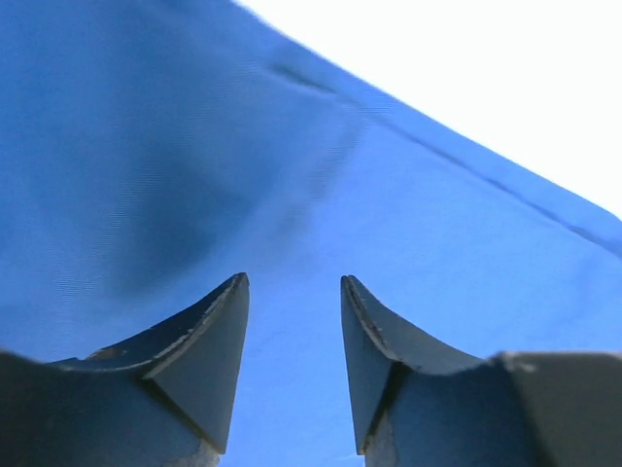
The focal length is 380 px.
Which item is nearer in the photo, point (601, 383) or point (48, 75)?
point (601, 383)

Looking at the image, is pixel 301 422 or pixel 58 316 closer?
pixel 58 316

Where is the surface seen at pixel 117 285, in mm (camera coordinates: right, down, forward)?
(-89, 22, 176)

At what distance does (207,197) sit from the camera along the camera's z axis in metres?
0.17

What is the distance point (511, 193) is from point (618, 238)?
13.6cm

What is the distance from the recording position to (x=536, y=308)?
0.30m

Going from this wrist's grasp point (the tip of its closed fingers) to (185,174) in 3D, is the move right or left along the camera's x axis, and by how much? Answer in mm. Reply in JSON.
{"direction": "left", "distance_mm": 47}

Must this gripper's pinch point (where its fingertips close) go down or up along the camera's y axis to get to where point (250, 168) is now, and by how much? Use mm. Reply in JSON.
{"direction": "up", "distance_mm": 47}

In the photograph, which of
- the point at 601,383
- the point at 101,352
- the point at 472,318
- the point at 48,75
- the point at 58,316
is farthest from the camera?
the point at 472,318

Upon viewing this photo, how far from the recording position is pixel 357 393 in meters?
0.11

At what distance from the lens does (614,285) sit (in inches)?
11.49

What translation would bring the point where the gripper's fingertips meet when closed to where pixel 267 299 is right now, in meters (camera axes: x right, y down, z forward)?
(-0.018, 0.016, 0.060)

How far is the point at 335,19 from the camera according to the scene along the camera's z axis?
0.484ft

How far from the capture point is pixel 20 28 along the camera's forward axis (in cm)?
11.9

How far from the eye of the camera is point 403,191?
7.85 inches

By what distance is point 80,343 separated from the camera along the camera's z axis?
186 mm

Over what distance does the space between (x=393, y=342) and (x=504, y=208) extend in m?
0.18

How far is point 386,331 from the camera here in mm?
89

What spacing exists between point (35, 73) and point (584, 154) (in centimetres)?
28.0

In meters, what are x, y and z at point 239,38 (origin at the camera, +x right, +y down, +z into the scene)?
(-0.026, -0.074, 0.140)

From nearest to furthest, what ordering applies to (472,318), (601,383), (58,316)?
1. (601,383)
2. (58,316)
3. (472,318)

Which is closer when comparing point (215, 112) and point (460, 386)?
point (460, 386)

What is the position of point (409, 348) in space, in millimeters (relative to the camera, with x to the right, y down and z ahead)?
(20, 22, 77)

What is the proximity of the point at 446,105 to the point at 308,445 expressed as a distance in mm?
266

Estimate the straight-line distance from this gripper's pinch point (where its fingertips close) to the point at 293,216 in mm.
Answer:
47

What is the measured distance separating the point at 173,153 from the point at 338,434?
26.0 centimetres

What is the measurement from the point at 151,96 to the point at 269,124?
0.153 ft
